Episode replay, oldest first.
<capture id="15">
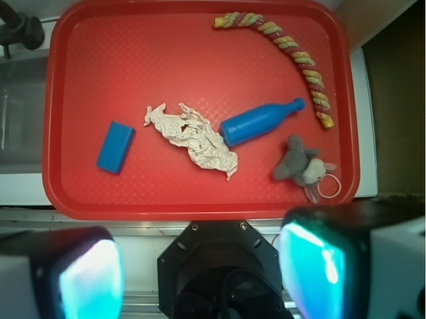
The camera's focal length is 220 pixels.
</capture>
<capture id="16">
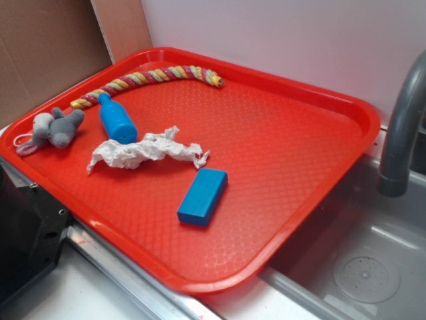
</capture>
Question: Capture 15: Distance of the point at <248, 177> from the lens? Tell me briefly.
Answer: Looks like 296 millimetres.

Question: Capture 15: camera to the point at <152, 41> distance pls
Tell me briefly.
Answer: Roughly 301 millimetres from the viewpoint.

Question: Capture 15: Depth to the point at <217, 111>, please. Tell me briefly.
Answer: Somewhere near 299 millimetres.

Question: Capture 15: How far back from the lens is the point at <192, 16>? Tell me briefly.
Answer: Looks like 304 millimetres.

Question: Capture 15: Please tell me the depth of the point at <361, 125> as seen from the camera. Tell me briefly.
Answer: 308 millimetres.

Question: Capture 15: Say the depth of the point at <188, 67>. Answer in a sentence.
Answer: It's roughly 300 millimetres from the lens.

